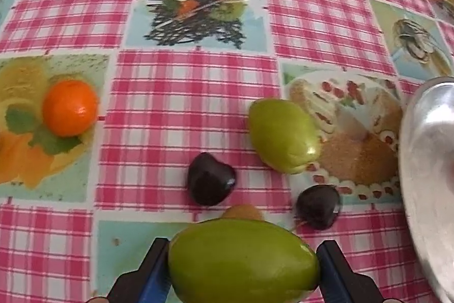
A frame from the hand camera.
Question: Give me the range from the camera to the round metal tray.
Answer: 25.3 centimeters

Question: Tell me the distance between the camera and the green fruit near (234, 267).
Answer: 9.3 centimeters

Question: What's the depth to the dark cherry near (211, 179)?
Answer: 16.8 centimeters

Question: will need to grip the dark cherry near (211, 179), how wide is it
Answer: 2.6 centimeters

